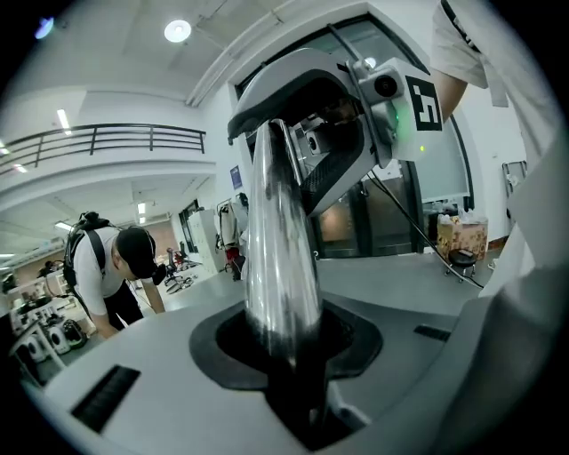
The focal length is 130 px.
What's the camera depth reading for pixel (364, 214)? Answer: 1.95 metres
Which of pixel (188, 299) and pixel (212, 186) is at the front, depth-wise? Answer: Pixel (188, 299)
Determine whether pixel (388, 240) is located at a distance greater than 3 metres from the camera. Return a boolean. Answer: False
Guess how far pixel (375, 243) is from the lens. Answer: 1.94 metres
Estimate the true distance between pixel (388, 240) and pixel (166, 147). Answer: 4.80 metres
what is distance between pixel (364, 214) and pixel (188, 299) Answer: 3.42 metres
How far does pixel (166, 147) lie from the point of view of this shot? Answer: 2.24 metres
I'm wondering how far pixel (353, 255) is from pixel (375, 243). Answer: 0.44 metres
